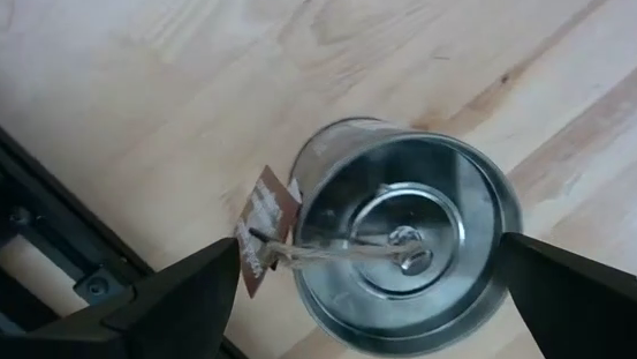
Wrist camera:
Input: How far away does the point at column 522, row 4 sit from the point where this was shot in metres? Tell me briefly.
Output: The depth is 0.182 metres.
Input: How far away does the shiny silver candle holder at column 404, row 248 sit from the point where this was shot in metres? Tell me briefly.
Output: The depth is 0.116 metres.
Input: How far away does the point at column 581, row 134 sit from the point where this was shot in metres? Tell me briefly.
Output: The depth is 0.199 metres.
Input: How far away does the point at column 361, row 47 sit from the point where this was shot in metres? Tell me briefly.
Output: The depth is 0.183 metres.
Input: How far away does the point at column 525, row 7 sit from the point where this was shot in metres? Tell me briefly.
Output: The depth is 0.183 metres.
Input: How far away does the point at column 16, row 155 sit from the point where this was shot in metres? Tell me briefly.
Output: The depth is 0.170 metres.
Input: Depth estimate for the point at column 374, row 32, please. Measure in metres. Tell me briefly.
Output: The camera is 0.182 metres from the point at column 374, row 32.
